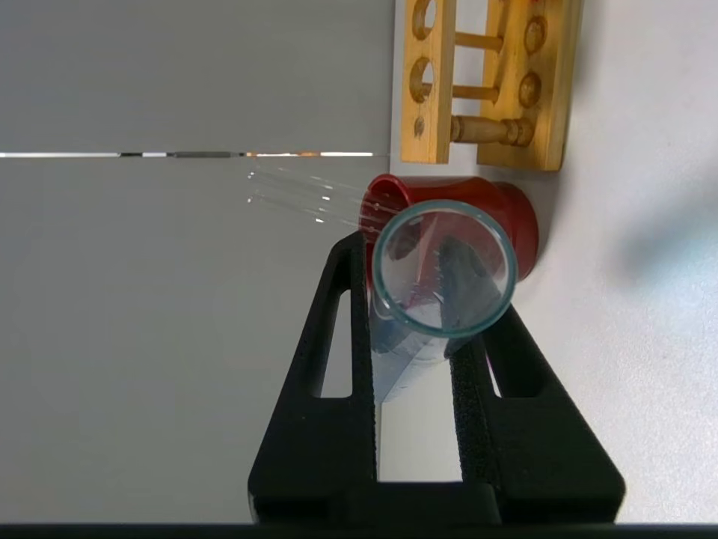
Q: What distance is the point at (528, 352) from the camera at?
A: About 3.5 inches.
Q: how far away is the held tube seen at (520, 217) from the camera in this shot
A: About 11.5 inches.
Q: Answer this for the image: the point at (508, 108) closer to the camera than the point at (117, 237)?
A: Yes.
Q: Determine whether the point at (711, 501) is positioned farther from the camera than the point at (134, 171).
A: No.
Q: Is the point at (176, 184) at less than 35 inches from the camera?
A: Yes.
Q: How far back from the lens is the point at (203, 43)?
A: About 15.1 inches.
Q: If you measured straight from the point at (117, 237) to the held tube seen at (520, 217) with a ruler, what would you get?
A: About 12.4 inches.
Q: What's the straight distance from the point at (711, 501) over to the point at (134, 171)?
A: About 16.7 inches.
